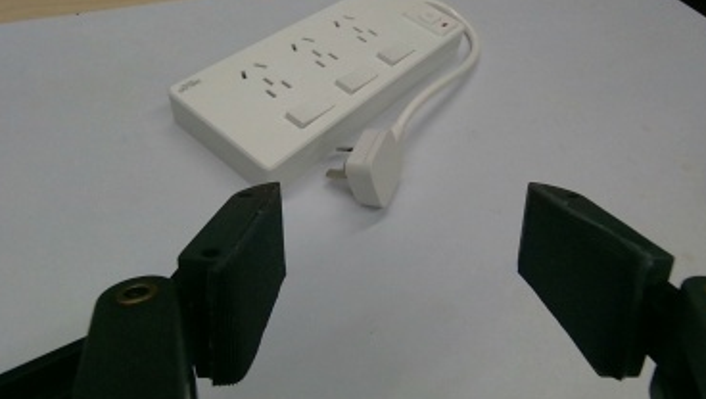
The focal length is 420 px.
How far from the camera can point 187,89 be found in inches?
9.83

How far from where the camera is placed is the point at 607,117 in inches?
12.68

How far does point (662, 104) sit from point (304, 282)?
0.342 m

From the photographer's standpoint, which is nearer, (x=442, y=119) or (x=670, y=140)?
(x=442, y=119)

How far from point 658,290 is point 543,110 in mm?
277

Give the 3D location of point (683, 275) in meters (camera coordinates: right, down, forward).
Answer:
(0.203, 0.046, 0.242)

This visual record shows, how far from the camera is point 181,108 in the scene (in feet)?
0.812

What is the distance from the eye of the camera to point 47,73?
278mm

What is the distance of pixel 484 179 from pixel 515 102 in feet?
0.291

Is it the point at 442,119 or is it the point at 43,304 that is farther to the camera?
the point at 442,119

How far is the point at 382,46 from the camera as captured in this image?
29.7 centimetres

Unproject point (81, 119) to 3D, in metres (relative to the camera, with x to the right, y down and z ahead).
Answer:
(-0.163, -0.048, 0.259)

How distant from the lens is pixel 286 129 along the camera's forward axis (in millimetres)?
241

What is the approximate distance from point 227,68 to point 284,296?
0.486ft

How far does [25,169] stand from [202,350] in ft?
0.734

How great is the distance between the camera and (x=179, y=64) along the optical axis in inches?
11.76

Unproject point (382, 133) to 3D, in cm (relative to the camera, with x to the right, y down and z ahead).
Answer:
(1.7, -3.7, 23.3)

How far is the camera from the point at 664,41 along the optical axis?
16.06 inches

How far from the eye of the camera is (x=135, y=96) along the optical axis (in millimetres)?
275

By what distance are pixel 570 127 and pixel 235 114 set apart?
0.793ft

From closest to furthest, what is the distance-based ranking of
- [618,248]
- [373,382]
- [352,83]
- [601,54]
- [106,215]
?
1. [618,248]
2. [373,382]
3. [106,215]
4. [352,83]
5. [601,54]

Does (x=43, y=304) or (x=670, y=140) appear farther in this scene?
(x=670, y=140)

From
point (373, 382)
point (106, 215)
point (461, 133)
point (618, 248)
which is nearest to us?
point (618, 248)
